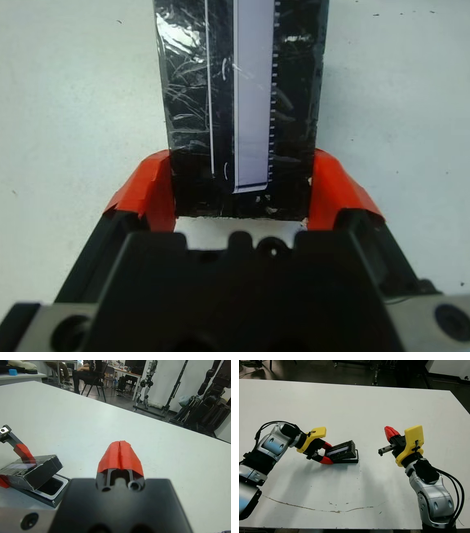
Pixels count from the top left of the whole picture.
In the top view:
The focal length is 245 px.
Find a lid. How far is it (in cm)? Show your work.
Position in the image: (238, 86)
Endpoints: (163, 96), (318, 96)
Size in pixels = 318 − 163 = 155 px
Physical size ≈ 6.3 cm
Depth = focal length × physical size / size in pixels = 245 × 6.3 / 155 = 10.0 cm
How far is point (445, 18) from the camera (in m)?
0.18
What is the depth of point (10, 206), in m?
0.15
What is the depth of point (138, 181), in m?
0.09
